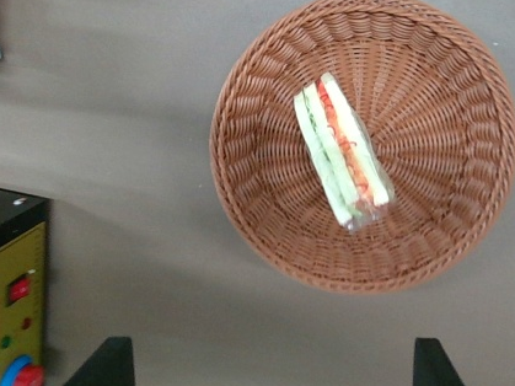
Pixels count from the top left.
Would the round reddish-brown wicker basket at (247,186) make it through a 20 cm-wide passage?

Nope

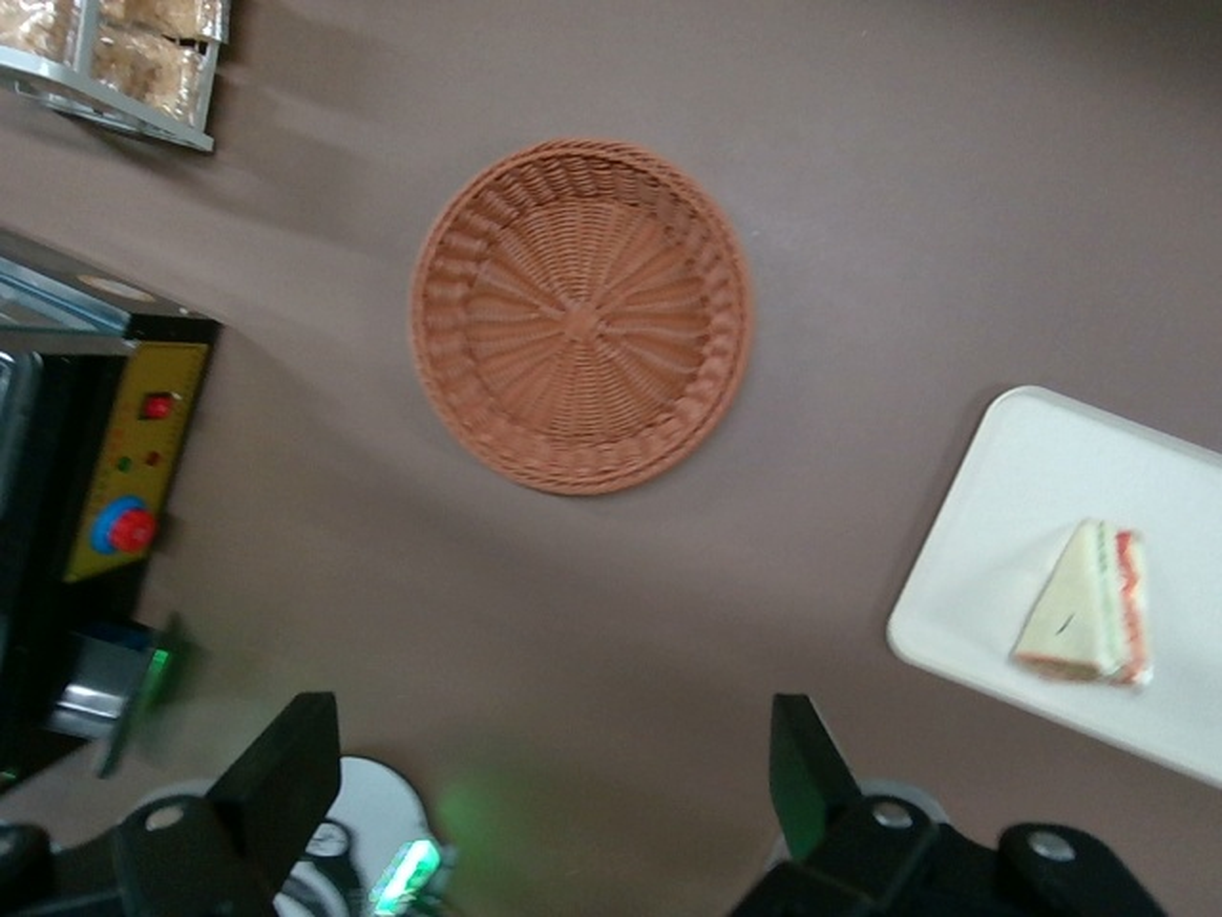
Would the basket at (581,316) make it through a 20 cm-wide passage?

Nope

